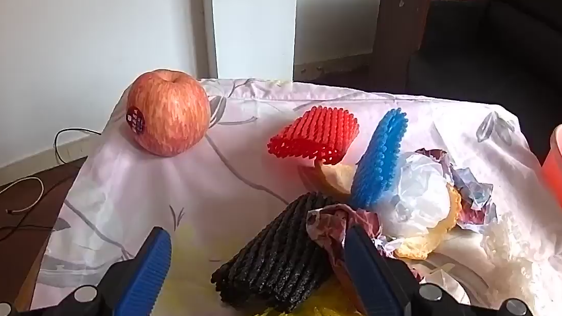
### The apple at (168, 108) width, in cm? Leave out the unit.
7.9

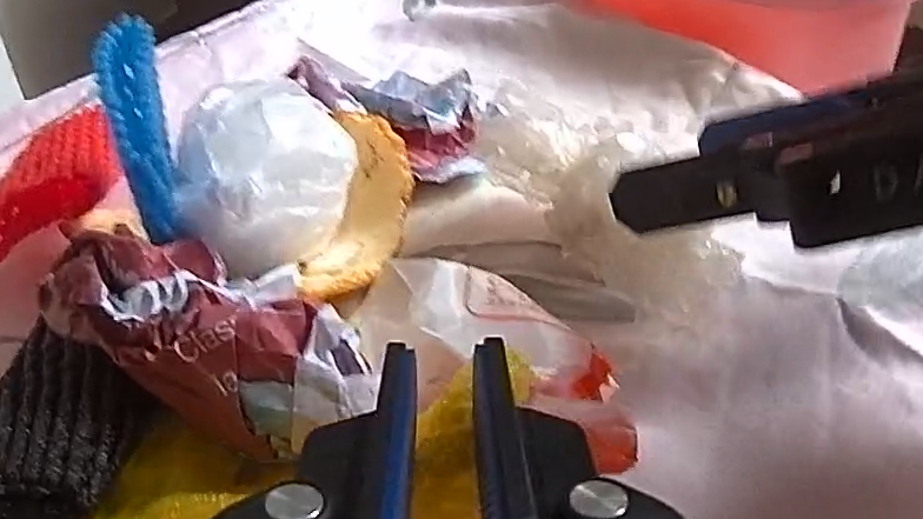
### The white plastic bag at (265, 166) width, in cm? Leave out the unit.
5.7

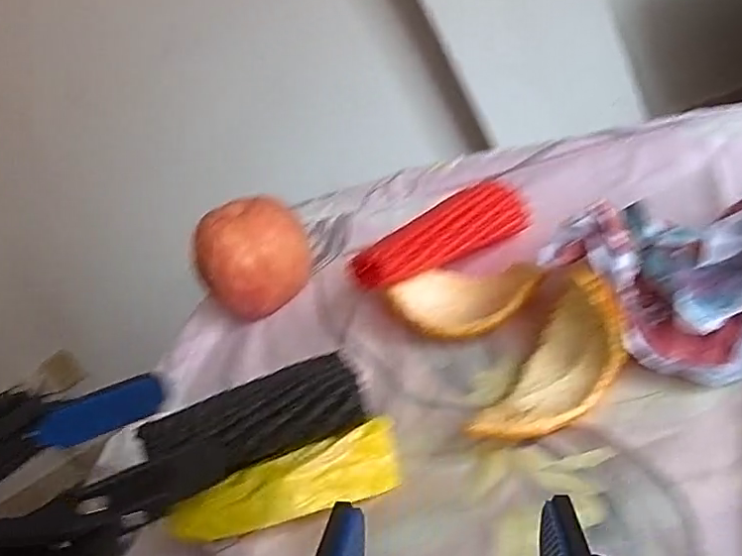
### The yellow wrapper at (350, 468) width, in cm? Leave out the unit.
2.5

